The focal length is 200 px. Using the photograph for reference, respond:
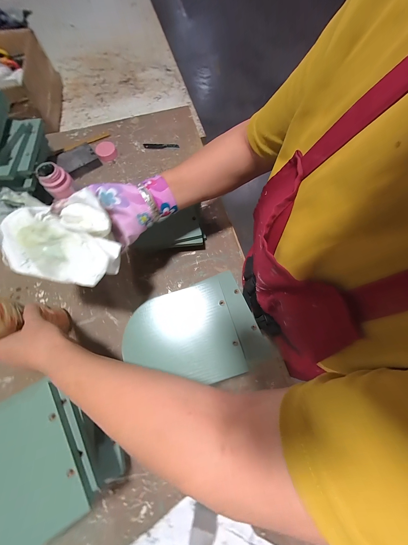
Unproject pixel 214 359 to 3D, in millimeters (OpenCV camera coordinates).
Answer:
(16, 129, 297)

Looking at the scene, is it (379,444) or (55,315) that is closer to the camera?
(379,444)

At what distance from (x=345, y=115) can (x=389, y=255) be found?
0.124 m

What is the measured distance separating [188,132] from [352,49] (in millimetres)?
475

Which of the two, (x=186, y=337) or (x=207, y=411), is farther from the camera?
(x=186, y=337)

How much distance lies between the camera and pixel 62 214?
0.834 ft

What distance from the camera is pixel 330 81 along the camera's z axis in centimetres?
17.7

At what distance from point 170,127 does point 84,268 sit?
50.7 cm

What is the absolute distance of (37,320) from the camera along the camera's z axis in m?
0.264

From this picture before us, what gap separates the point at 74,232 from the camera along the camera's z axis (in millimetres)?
257

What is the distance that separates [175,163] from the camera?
0.526m

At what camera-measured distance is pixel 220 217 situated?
474 millimetres

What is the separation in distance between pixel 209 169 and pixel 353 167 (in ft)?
0.654

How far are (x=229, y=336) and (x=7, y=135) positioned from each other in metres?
0.579

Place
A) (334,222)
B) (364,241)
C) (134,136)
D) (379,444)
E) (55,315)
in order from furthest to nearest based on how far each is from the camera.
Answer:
1. (134,136)
2. (55,315)
3. (334,222)
4. (364,241)
5. (379,444)

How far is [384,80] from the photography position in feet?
0.469

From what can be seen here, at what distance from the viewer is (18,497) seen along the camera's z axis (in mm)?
249

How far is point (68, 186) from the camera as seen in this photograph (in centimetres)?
43.0

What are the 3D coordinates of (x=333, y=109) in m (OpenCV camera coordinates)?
(0.113, -0.142, 0.175)

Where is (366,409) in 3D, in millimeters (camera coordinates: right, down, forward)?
(84, 71, 103)

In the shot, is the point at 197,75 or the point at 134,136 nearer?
the point at 134,136

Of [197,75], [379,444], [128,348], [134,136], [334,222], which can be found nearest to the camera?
[379,444]

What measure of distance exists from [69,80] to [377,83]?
926mm
